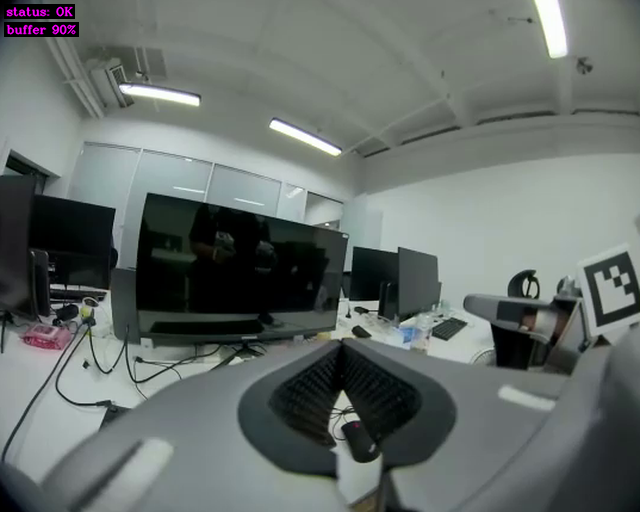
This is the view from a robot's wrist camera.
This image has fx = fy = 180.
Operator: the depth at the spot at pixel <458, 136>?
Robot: 2.01 meters
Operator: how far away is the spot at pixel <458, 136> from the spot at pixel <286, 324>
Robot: 3.39 meters
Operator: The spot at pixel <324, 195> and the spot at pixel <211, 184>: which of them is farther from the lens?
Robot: the spot at pixel <324, 195>
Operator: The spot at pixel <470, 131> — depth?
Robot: 1.81 meters
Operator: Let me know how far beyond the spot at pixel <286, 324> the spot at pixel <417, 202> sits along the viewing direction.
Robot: 2.06 meters
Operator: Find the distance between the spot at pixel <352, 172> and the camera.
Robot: 3.76 meters
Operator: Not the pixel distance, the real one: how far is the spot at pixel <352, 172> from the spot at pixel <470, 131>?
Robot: 2.45 meters
